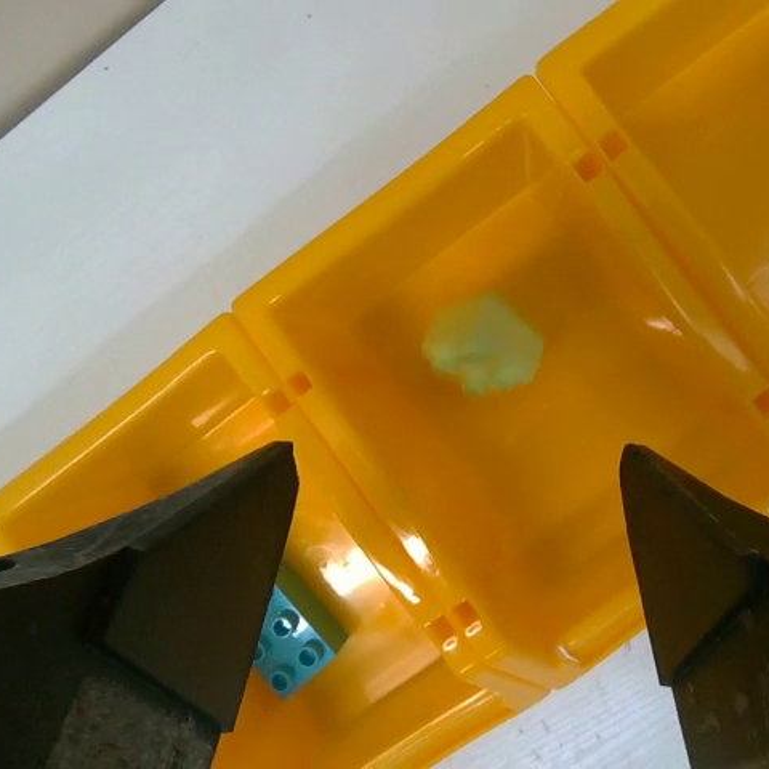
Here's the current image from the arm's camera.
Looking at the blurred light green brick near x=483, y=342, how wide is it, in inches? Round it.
Approx. 2 in
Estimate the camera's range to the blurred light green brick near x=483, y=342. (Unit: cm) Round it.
Approx. 26 cm
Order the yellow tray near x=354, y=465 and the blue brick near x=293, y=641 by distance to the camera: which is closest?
The yellow tray
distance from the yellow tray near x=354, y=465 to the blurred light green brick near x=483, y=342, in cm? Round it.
Approx. 8 cm
